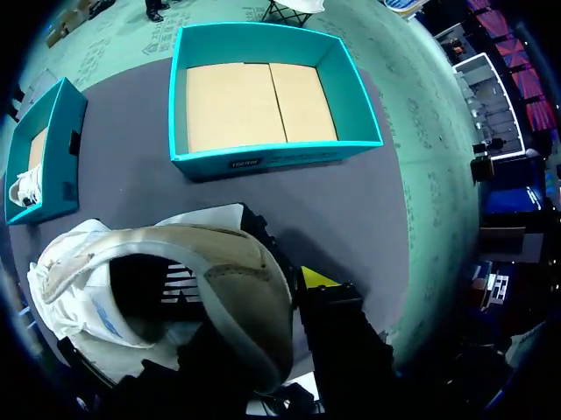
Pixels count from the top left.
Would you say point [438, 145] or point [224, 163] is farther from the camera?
Point [438, 145].

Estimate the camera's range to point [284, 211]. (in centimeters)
39.5 cm.

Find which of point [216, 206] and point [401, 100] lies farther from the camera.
Point [401, 100].

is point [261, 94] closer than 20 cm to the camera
No.

